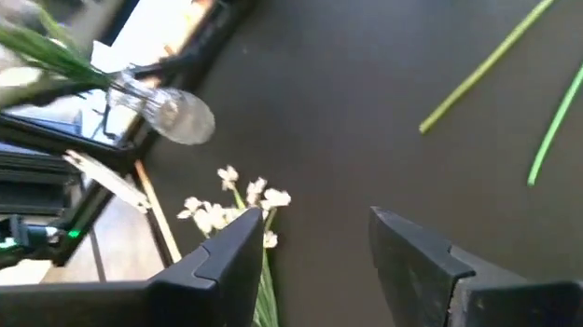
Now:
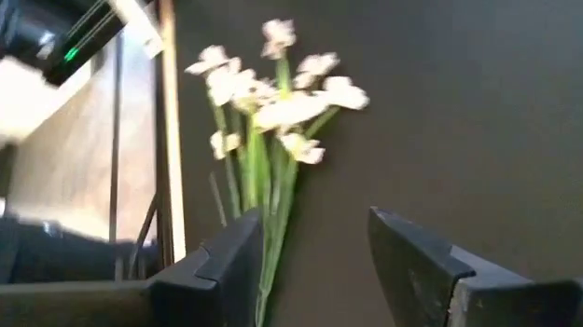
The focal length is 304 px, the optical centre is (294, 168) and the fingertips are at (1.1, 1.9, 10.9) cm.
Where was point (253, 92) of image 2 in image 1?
[225, 217]
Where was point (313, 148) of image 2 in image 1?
[271, 236]
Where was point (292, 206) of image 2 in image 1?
[274, 281]
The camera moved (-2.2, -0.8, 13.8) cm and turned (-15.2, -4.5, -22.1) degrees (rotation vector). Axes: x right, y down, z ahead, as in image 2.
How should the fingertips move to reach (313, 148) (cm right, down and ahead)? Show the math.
Same point in image 1: (271, 236)
Lens distortion: small
With the camera's turn undone = (271, 236) rotated by (15.2, 4.5, 22.1) degrees = (287, 147)
Shift in x = 287 - 313 = -26 px
Pixels from centre = 287 - 294 = -7 px
Depth = (focal length · move right - pixels from centre · move ahead) / shift = (304 · (-2.2) - (-7) · 13.8) / (-26) = (-668.8 - (-96.6)) / (-26) = -572.2 / (-26) = 22.0 cm
Right of the camera = (x - centre x) · depth / focal length = (313 - 294) · 22.0 / 304 = 1.4 cm
Down from the camera = (y - centre y) · depth / focal length = (148 - 168) · 22.0 / 304 = -1.4 cm
From the fingertips = (right, down, depth) - fingertips = (1.4, -1.4, 22.0) - (1.1, 1.9, 10.9) = (0.3, -3.3, 11.1) cm
Would the fingertips close on that exact spot? no
